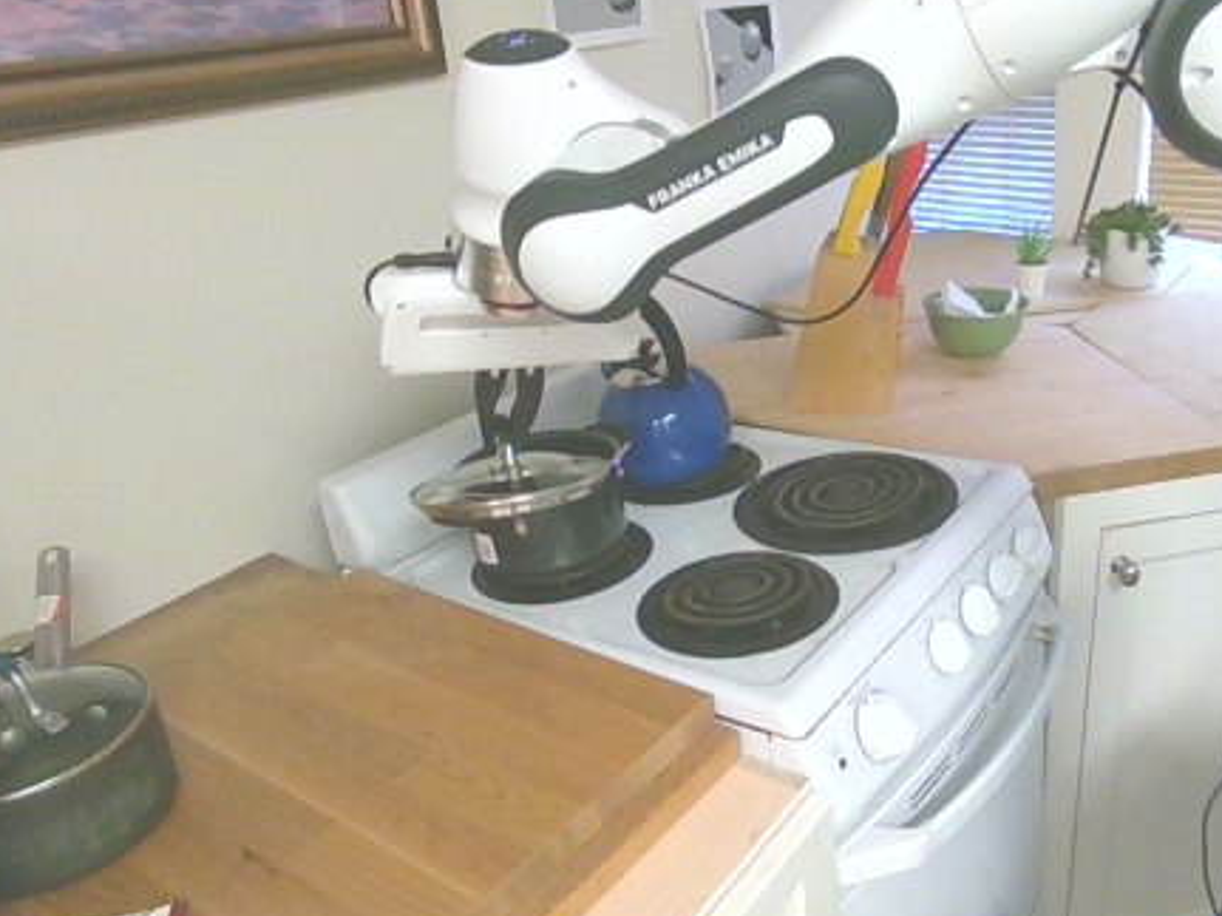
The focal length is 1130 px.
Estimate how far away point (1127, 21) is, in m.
0.590
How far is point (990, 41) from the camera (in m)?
0.598
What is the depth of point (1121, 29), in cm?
59.5
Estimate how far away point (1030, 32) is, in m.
0.591
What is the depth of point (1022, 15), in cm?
58.6
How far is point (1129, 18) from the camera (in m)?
0.588
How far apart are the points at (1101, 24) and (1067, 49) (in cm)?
2.1
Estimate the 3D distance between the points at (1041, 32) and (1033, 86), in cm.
3.9
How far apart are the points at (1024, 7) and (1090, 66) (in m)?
0.057
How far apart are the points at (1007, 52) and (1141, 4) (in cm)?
6.9
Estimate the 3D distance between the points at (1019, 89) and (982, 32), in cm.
4.4
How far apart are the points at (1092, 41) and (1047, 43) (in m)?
0.025
